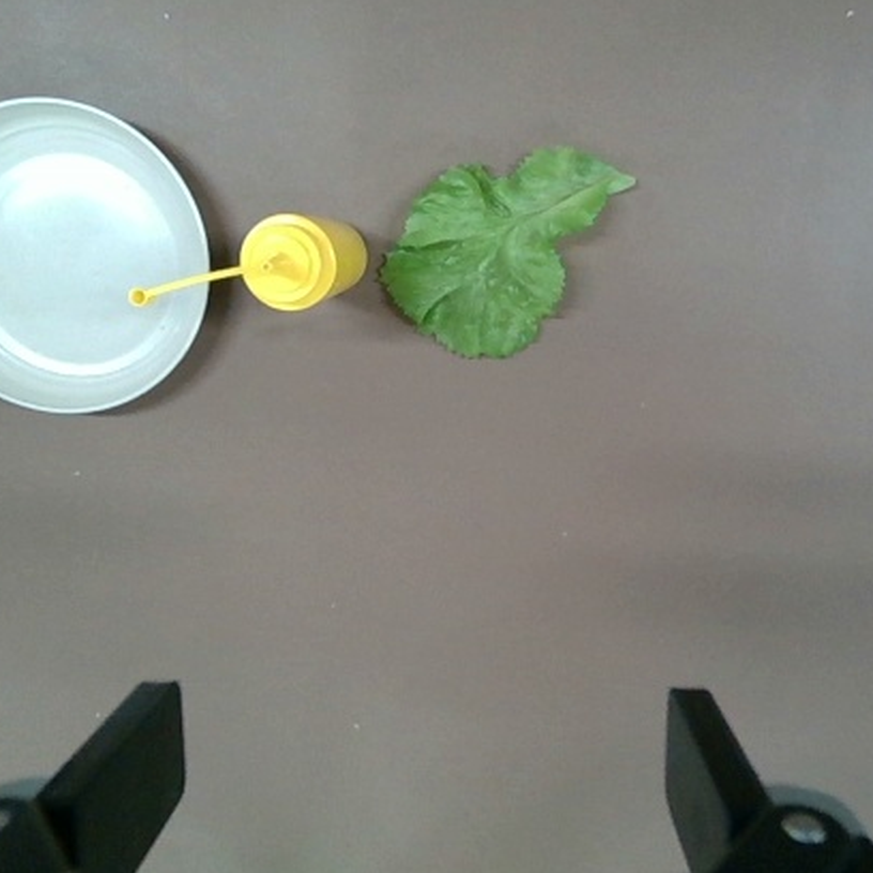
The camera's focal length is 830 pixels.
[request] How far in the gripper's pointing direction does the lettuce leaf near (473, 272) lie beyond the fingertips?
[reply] Roughly 389mm.
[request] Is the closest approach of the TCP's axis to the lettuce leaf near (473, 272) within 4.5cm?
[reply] no
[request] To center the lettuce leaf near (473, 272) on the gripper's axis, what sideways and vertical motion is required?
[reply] Right: 6mm and up: 102mm.
